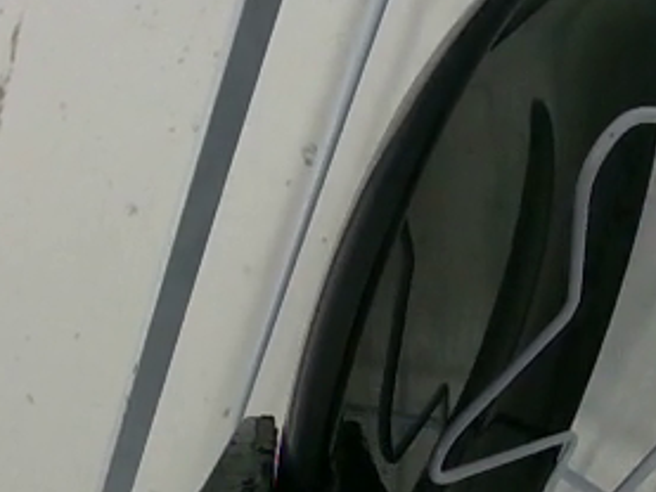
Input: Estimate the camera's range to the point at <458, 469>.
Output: Close to 19.7 centimetres.
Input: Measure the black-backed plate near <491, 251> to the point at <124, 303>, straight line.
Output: Close to 20.2 centimetres.
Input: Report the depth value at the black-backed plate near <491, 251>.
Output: Close to 18.2 centimetres.
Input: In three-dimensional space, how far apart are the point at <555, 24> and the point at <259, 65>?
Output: Roughly 14.6 centimetres in a straight line.
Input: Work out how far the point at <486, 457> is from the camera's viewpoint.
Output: Estimated at 20.9 centimetres.
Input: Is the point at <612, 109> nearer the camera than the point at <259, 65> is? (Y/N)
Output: Y.
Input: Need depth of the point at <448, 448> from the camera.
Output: Depth: 19.0 centimetres.
